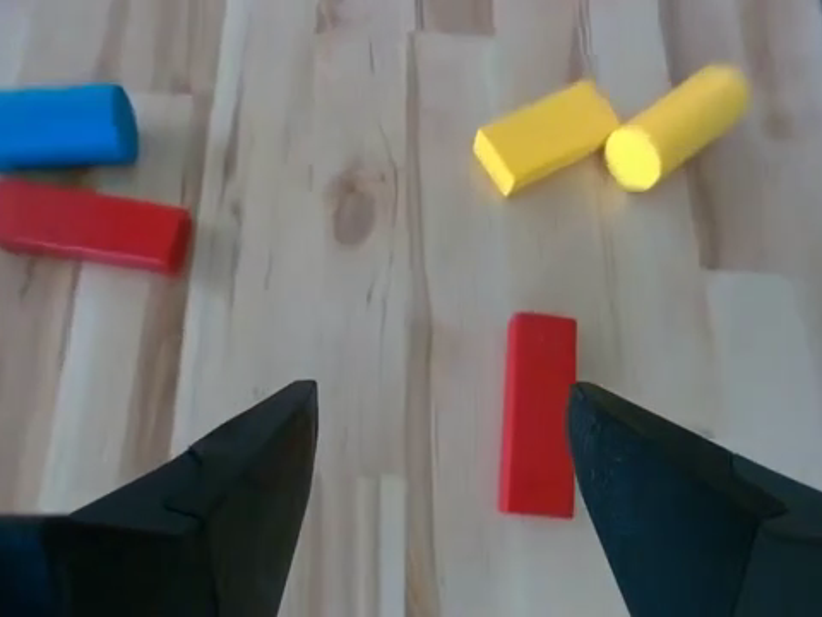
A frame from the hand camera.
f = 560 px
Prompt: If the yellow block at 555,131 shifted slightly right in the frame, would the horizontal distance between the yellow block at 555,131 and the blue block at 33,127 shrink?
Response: No.

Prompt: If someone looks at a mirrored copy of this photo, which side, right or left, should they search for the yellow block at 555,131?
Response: Left.

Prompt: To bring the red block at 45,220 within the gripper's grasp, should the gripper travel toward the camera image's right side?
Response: No.

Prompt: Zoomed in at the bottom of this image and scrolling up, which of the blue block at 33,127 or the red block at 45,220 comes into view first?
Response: The red block.

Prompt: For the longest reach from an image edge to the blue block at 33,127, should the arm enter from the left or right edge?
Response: Right.

